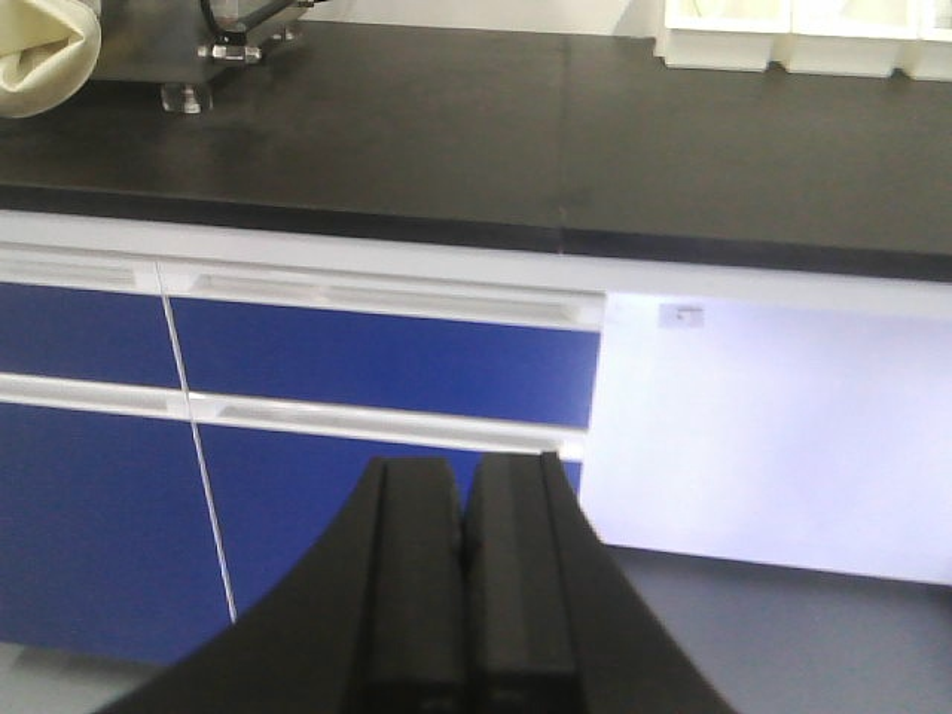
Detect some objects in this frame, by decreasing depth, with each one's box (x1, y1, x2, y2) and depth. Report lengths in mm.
1. white plastic bin: [654, 0, 790, 71], 971 mm
2. white plastic bin: [900, 0, 952, 82], 952 mm
3. white plastic bin: [775, 0, 918, 77], 951 mm
4. blue drawer cabinet: [0, 405, 229, 663], 853 mm
5. blue drawer cabinet: [201, 427, 479, 611], 773 mm
6. blue drawer cabinet: [0, 284, 178, 387], 704 mm
7. blue drawer cabinet: [174, 299, 599, 427], 664 mm

